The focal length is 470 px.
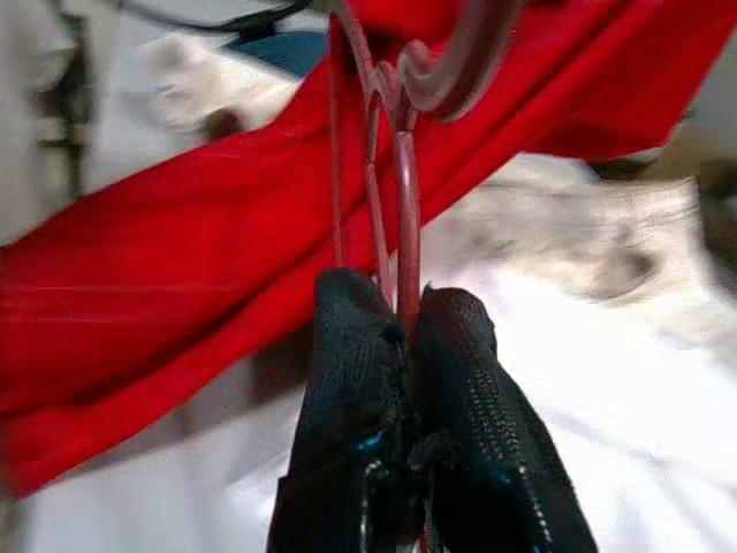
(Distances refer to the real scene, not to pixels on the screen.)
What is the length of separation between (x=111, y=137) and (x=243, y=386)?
0.869ft

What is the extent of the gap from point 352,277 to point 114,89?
47.5 cm

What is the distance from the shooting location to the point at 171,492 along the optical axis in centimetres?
23.5

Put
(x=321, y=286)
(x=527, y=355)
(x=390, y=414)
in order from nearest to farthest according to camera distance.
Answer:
(x=390, y=414) → (x=321, y=286) → (x=527, y=355)

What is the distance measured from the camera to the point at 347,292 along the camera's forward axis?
0.281 feet

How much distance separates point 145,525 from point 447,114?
24.1 centimetres

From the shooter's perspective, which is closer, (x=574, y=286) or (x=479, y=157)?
(x=479, y=157)

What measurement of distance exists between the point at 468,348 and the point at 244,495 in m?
0.219

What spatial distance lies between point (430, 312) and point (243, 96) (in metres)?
0.404

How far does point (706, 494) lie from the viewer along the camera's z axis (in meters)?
0.260

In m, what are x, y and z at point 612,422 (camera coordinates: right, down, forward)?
(0.135, 0.084, 0.260)

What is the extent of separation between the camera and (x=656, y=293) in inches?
15.66

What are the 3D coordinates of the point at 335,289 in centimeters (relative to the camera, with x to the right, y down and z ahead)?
(-0.6, 0.4, 8.7)

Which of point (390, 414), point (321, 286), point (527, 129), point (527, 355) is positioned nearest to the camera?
point (390, 414)

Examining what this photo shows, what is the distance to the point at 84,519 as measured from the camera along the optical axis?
216mm

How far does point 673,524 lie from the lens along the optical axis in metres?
0.248

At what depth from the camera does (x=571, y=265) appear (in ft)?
1.352

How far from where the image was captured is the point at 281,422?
28.0 centimetres

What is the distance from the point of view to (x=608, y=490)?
9.78 inches

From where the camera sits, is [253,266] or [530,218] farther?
[530,218]

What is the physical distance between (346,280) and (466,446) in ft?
0.133

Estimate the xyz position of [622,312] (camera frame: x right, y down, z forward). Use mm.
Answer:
(209, 36, 385)

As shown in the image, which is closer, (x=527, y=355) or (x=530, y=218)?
(x=527, y=355)
